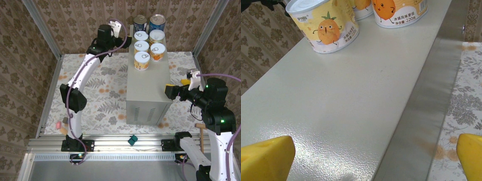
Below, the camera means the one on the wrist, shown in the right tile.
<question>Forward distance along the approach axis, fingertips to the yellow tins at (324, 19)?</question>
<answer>12.8 centimetres</answer>
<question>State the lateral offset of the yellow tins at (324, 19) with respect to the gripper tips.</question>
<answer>5.6 centimetres to the left</answer>
